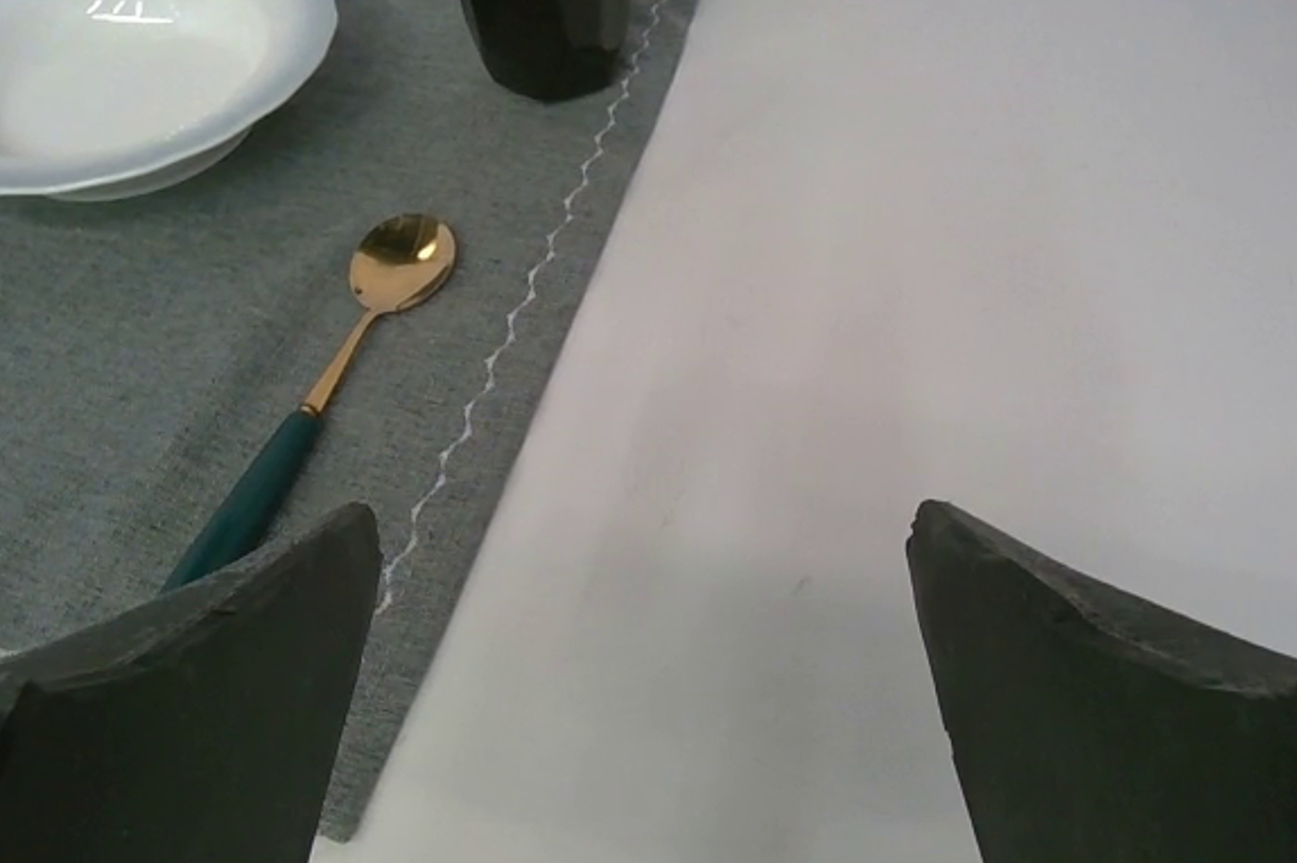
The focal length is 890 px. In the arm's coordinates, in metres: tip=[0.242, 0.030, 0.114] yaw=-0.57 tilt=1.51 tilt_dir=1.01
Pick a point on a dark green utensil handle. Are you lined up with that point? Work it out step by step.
Dark green utensil handle: pixel (247, 511)
Spot straight below the gripper: (661, 722)
Offset right in the image: about -0.129 m
Offset up in the image: about 0.064 m
Image right, in the arm's axes = (cos(yaw), sin(yaw)) = (cos(-0.57), sin(-0.57)) = (0.842, -0.540)
Image up, in the arm's axes = (-sin(yaw), cos(yaw)) = (0.540, 0.842)
Move = offset right * image right + offset up * image up = -0.129 * (0.842, -0.540) + 0.064 * (0.540, 0.842) = (-0.074, 0.124) m
New position = tip + move = (0.242, 0.030) + (-0.074, 0.124) = (0.168, 0.154) m
Distance to move = sqrt((-0.074)^2 + 0.124^2) = 0.144 m
Lined up (within 0.02 m)? 0.144 >= 0.02, so no
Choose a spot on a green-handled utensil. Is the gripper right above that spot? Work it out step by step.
Green-handled utensil: pixel (403, 260)
Spot straight below the gripper: (661, 722)
Offset right in the image: about -0.097 m
Offset up in the image: about 0.172 m
Image right, in the arm's axes = (cos(yaw), sin(yaw)) = (cos(-0.57), sin(-0.57)) = (0.842, -0.540)
Image up, in the arm's axes = (-sin(yaw), cos(yaw)) = (0.540, 0.842)
Move = offset right * image right + offset up * image up = -0.097 * (0.842, -0.540) + 0.172 * (0.540, 0.842) = (0.011, 0.197) m
New position = tip + move = (0.242, 0.030) + (0.011, 0.197) = (0.253, 0.227) m
Distance to move = sqrt(0.011^2 + 0.197^2) = 0.197 m
Lined up (within 0.02 m)? 0.197 >= 0.02, so no
